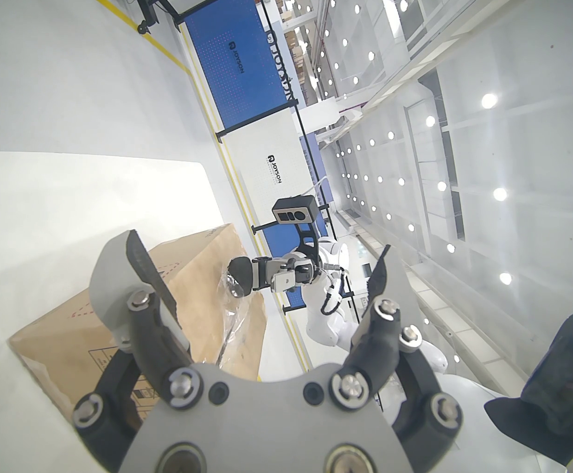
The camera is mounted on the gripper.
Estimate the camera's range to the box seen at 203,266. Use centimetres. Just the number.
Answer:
28
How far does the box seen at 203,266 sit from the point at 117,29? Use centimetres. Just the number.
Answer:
227
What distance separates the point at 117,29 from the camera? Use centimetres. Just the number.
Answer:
143
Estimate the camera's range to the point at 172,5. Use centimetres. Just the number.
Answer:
235
